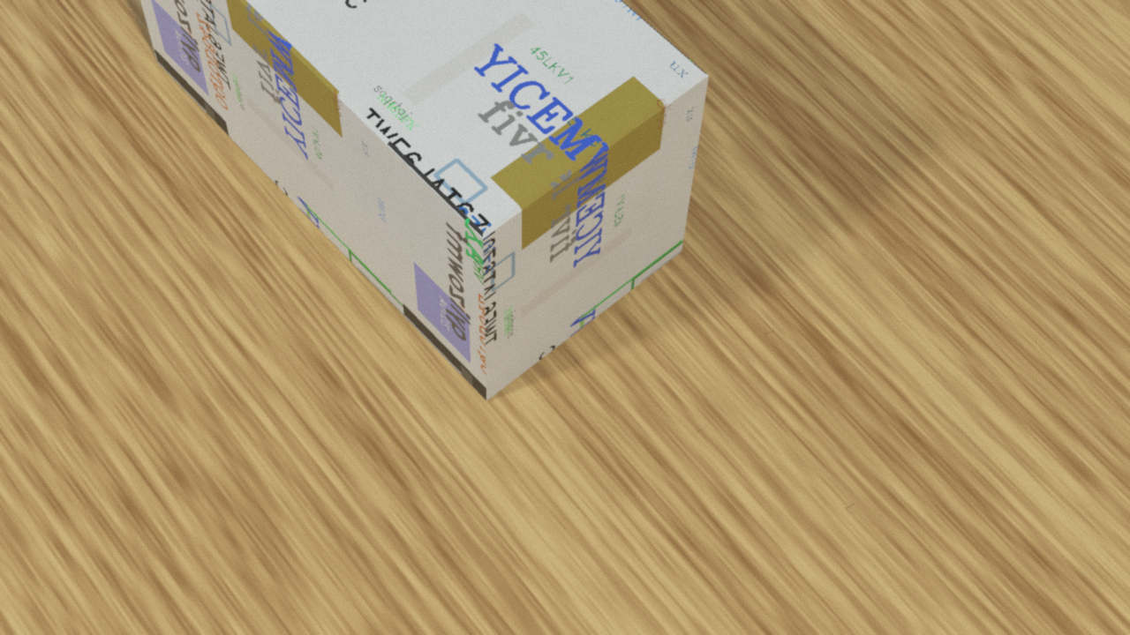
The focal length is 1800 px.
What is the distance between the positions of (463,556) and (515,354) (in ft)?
0.154

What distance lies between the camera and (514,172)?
1.178 ft

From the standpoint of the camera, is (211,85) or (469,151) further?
(211,85)

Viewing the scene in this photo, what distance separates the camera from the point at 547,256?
1.245ft

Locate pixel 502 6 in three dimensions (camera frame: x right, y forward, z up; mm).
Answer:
(-13, 380, 66)

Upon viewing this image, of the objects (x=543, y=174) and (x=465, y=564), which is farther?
(x=465, y=564)

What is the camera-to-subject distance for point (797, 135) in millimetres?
452

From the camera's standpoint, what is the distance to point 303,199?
430 mm

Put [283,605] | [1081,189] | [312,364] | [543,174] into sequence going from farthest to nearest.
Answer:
1. [1081,189]
2. [312,364]
3. [283,605]
4. [543,174]

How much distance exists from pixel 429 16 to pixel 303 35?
0.027 m

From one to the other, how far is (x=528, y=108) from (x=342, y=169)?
0.050 metres

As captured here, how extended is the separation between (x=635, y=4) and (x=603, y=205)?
4.26 inches

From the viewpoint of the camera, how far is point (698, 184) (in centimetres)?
44.4

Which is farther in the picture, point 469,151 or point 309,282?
point 309,282

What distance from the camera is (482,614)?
0.386 m

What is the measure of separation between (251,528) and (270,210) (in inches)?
3.30

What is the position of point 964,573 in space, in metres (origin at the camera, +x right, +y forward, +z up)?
(0.088, 0.394, -0.056)

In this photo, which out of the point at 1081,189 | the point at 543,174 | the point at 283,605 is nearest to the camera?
the point at 543,174

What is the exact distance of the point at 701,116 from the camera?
386mm

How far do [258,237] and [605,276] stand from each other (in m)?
0.087

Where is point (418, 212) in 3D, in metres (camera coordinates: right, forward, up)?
(-0.030, 0.372, 0.022)

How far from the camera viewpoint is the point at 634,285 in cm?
42.6

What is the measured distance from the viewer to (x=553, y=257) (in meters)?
0.382
